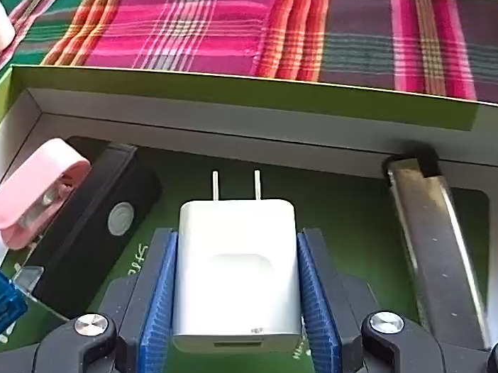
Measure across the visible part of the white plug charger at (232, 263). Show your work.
Physical size ≈ 3.1 cm
Opposite edges: (178, 263), (297, 263)
Size in the image = 297 − 178 = 119 px
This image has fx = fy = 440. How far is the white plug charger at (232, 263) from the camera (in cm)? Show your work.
Depth = focal length × physical size ÷ size in the image = 440 × 3.1 ÷ 119 = 11.5 cm
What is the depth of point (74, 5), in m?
0.276
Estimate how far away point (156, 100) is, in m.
0.179
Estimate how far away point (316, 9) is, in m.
0.236
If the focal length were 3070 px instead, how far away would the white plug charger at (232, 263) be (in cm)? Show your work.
Depth = focal length × physical size ÷ size in the image = 3070 × 3.1 ÷ 119 = 80.0 cm
